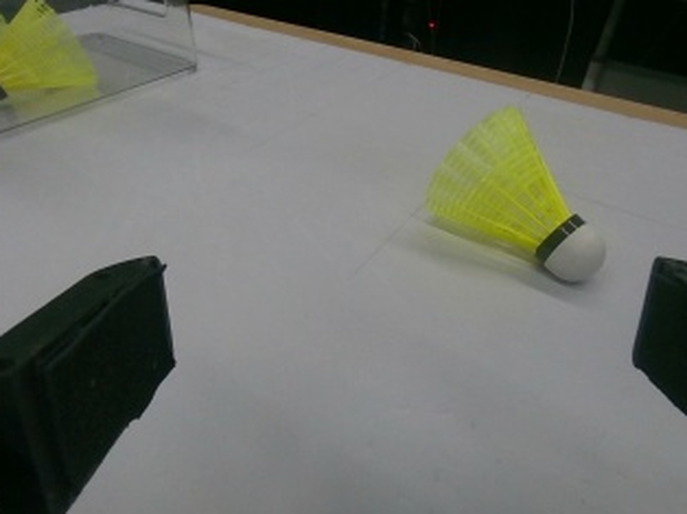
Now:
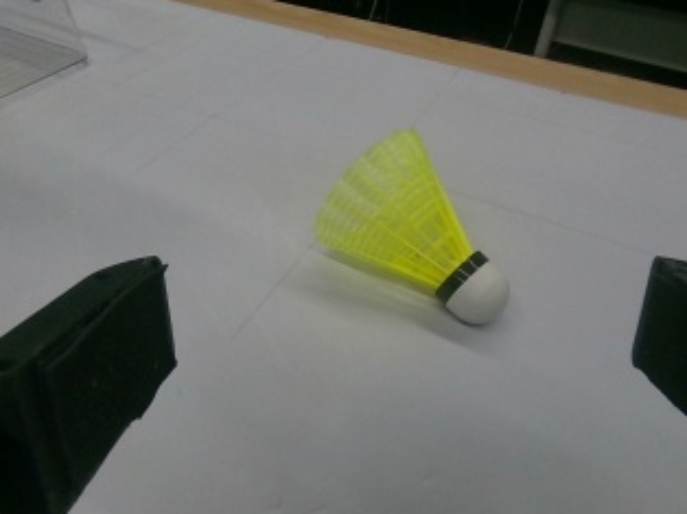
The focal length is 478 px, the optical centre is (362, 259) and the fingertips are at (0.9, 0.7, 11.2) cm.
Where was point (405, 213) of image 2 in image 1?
[515, 174]
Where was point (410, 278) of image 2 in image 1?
[511, 238]
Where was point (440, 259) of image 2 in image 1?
[543, 218]
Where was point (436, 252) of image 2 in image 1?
[539, 211]
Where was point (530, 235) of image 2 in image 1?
[611, 221]
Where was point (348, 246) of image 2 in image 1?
[458, 204]
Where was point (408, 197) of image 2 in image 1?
[517, 161]
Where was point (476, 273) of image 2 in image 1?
[575, 232]
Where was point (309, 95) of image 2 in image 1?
[395, 104]
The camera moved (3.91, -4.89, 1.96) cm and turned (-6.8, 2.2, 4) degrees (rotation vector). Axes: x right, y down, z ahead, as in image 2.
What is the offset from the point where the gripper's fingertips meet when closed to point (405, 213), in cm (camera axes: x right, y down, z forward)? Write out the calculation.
Match in image 1: (515, 174)
Lens distortion: small
With the camera's turn undone = (515, 174) rotated by (6.8, -2.2, -4) degrees = (491, 105)
Parallax in y = 105 − 213 = -108 px
Pixels from centre = 105 − 259 = -154 px
Depth = (focal length × move down − pixels from centre × move ahead) / parallax = (478 × (-4.89) − (-154) × 1.96) / (-108) = (-2337.42 − (-301.84)) / (-108) = -2035.58 / (-108) = 18.8 cm
Right of the camera = (x − centre x) × depth / focal length = (405 − 362) × 18.8 / 478 = 1.7 cm
Down from the camera = (y − centre y) × depth / focal length = (213 − 259) × 18.8 / 478 = -1.8 cm
From the fingertips = (right, down, depth) − fingertips = (1.7, -1.8, 18.8) − (0.9, 0.7, 11.2) = (0.8, -2.5, 7.6) cm
Between the fingers? no
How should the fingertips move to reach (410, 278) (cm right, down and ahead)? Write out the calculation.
Match in image 1: (511, 238)
Lens distortion: small
With the camera's turn undone = (511, 238) rotated by (6.8, -2.2, -4) degrees = (489, 171)
Parallax in y = 171 − 278 = -107 px
Pixels from centre = 171 − 259 = -88 px
Depth = (focal length × move down − pixels from centre × move ahead) / parallax = (478 × (-4.89) − (-88) × 1.96) / (-107) = (-2337.42 − (-172.48)) / (-107) = -2164.94 / (-107) = 20.2 cm
Right of the camera = (x − centre x) × depth / focal length = (410 − 362) × 20.2 / 478 = 2.0 cm
Down from the camera = (y − centre y) × depth / focal length = (278 − 259) × 20.2 / 478 = 0.8 cm
From the fingertips = (right, down, depth) − fingertips = (2.0, 0.8, 20.2) − (0.9, 0.7, 11.2) = (1.1, 0.1, 9.0) cm
Between the fingers? no
